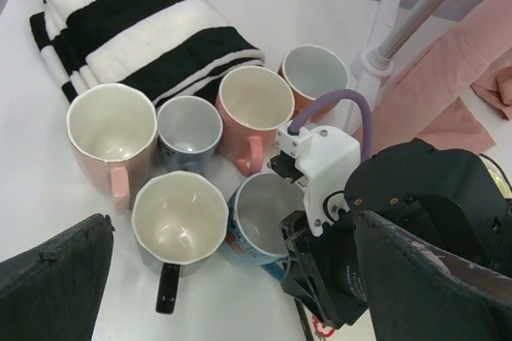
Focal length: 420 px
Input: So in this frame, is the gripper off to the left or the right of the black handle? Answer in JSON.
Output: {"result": "right"}
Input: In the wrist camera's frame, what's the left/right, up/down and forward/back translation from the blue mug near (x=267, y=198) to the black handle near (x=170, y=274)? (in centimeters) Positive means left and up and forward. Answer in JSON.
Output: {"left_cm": 8.6, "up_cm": -5.7, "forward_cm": -8.7}
